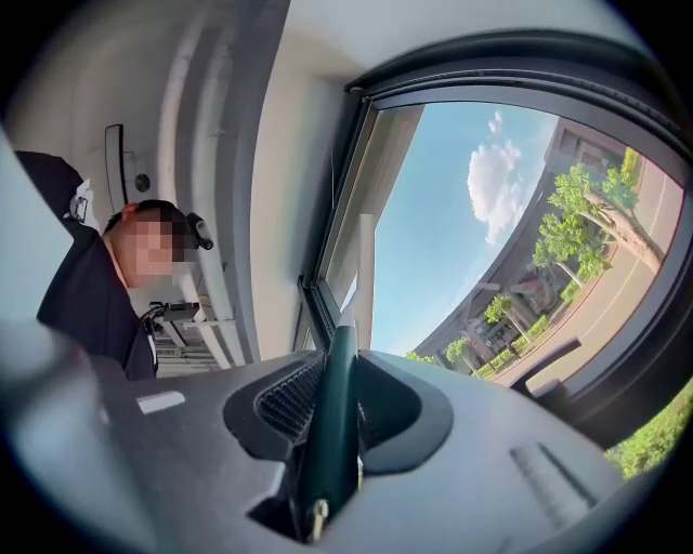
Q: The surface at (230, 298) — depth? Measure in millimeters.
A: 1032mm.
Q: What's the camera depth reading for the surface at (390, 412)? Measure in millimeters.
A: 67mm.
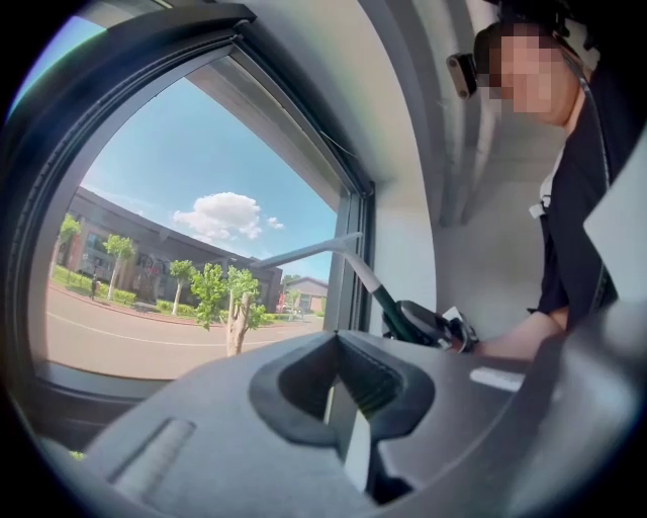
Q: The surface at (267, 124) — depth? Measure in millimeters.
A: 403mm.
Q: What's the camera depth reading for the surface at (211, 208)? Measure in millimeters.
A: 319mm.
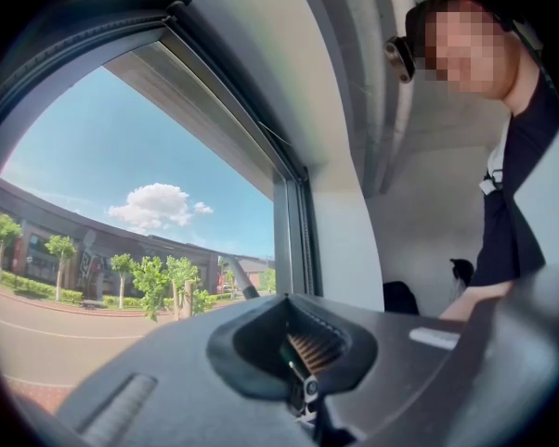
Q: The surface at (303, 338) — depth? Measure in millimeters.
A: 82mm.
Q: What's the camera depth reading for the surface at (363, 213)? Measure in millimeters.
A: 578mm.
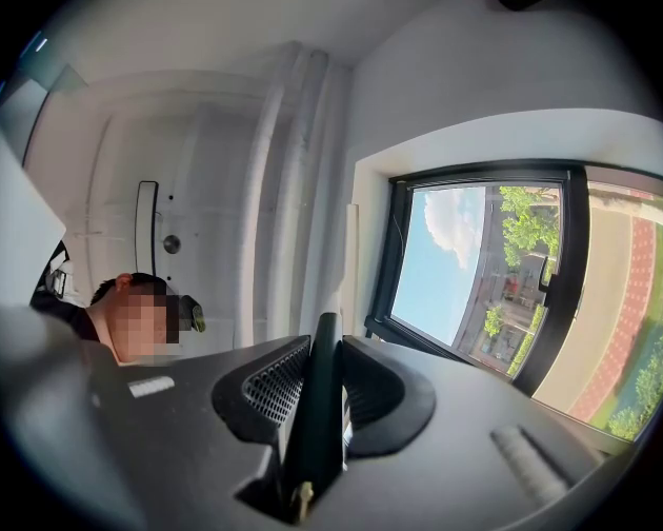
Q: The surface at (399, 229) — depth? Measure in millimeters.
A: 742mm.
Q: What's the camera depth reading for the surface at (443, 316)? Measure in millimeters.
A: 656mm.
